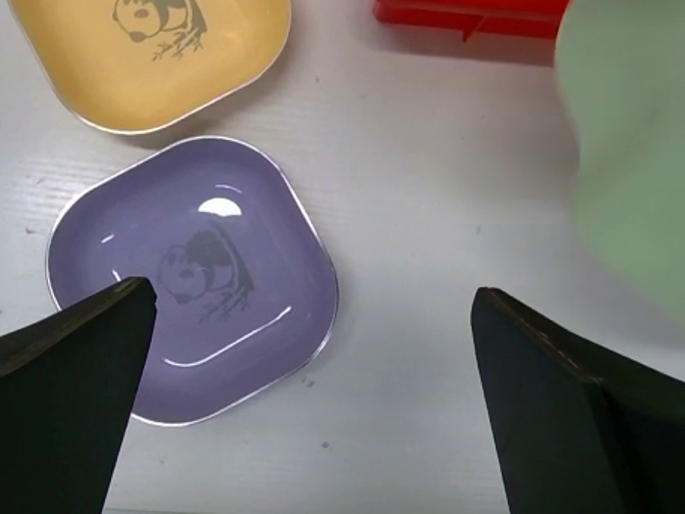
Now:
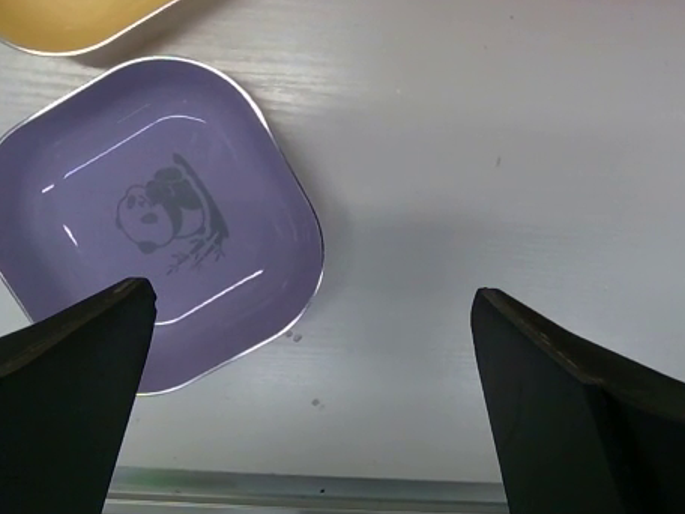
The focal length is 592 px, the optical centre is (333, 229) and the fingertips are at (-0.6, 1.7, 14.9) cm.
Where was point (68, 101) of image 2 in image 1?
[130, 171]
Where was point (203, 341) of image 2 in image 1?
[227, 381]
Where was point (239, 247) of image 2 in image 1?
[262, 299]
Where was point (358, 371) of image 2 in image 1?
[363, 416]
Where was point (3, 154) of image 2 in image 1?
[71, 213]
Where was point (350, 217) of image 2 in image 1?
[356, 275]
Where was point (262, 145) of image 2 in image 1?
[288, 210]
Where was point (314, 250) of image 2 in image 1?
[330, 295]
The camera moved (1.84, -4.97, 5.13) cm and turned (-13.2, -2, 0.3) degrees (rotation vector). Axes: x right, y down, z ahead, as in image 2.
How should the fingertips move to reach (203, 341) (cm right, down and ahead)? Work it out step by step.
In image 1: (227, 381)
Lens distortion: small
With the camera's turn undone = (227, 381) rotated by (13.2, 2, -0.3) degrees = (252, 241)
Disparity in y = 241 − 341 = -100 px
Pixels from centre = 241 − 229 = 12 px
Depth = (focal length × move down − pixels from centre × move ahead) ÷ disparity = (592 × (-4.97) − 12 × 5.13) ÷ (-100) = (-2942.24 − 61.56) ÷ (-100) = -3003.8 ÷ (-100) = 30.0 cm
Right of the camera = (x − centre x) × depth ÷ focal length = (203 − 333) × 30.0 ÷ 592 = -6.6 cm
Down from the camera = (y − centre y) × depth ÷ focal length = (341 − 229) × 30.0 ÷ 592 = 5.7 cm
From the fingertips = (right, down, depth) − fingertips = (-6.6, 5.7, 30.0) − (-0.6, 1.7, 14.9) = (-6.0, 4.0, 15.1) cm
Would closing now pinch that exact spot? no
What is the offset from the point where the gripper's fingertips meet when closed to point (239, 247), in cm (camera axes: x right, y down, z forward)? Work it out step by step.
In image 1: (262, 299)
Lens distortion: small
With the camera's turn undone = (262, 299) rotated by (13.2, 2, -0.3) degrees = (283, 162)
Disparity in y = 162 − 247 = -85 px
Pixels from centre = 162 − 229 = -67 px
Depth = (focal length × move down − pixels from centre × move ahead) ÷ disparity = (592 × (-4.97) − (-67) × 5.13) ÷ (-85) = (-2942.24 − (-343.71)) ÷ (-85) = -2598.53 ÷ (-85) = 30.6 cm
Right of the camera = (x − centre x) × depth ÷ focal length = (239 − 333) × 30.6 ÷ 592 = -4.9 cm
Down from the camera = (y − centre y) × depth ÷ focal length = (247 − 229) × 30.6 ÷ 592 = 0.9 cm
From the fingertips = (right, down, depth) − fingertips = (-4.9, 0.9, 30.6) − (-0.6, 1.7, 14.9) = (-4.3, -0.8, 15.7) cm
Would closing now pinch that exact spot? no
